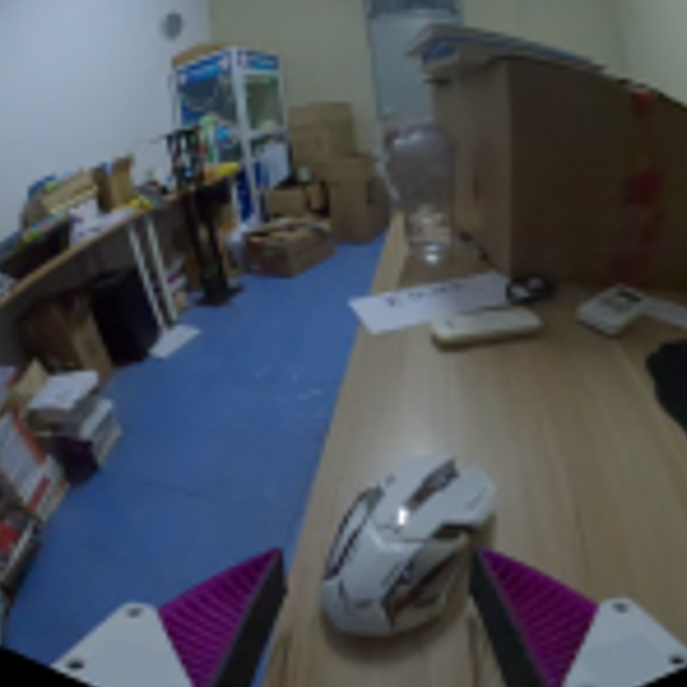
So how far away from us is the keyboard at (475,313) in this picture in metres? 0.451 m
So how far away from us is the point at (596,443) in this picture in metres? 0.258 m
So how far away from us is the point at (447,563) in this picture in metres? 0.178 m
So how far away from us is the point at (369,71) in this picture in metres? 3.093 m
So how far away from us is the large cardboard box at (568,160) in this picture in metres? 0.412 m
